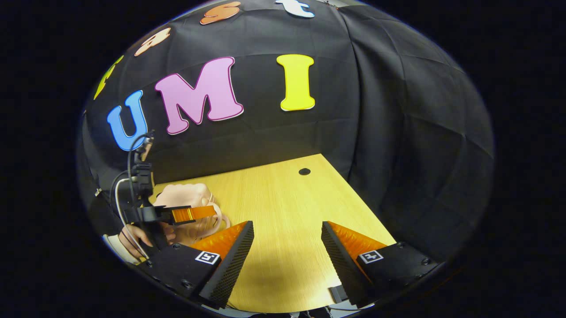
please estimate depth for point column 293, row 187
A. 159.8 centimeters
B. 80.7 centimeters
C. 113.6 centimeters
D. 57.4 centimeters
D.
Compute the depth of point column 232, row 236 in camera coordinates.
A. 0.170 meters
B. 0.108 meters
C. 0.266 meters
B.
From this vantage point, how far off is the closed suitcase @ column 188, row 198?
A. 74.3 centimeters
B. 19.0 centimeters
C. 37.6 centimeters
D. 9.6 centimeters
C.
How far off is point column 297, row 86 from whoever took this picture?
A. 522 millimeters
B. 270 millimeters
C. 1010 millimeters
A.
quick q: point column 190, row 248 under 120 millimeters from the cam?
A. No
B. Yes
B.
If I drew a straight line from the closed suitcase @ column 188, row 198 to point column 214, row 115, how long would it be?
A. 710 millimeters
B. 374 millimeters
B.
